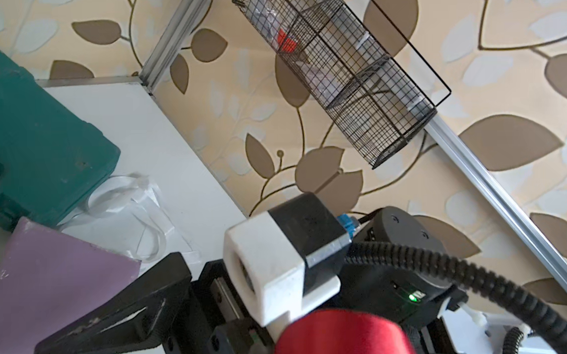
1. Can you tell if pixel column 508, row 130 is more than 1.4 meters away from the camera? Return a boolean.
false
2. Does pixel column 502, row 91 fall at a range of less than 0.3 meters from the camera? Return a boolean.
false
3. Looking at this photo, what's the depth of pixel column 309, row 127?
roughly 0.727 meters
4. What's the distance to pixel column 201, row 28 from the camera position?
roughly 0.762 meters
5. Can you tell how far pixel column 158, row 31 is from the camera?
roughly 0.744 meters
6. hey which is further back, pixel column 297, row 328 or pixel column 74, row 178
pixel column 74, row 178
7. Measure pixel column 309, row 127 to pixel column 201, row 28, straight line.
roughly 0.332 meters
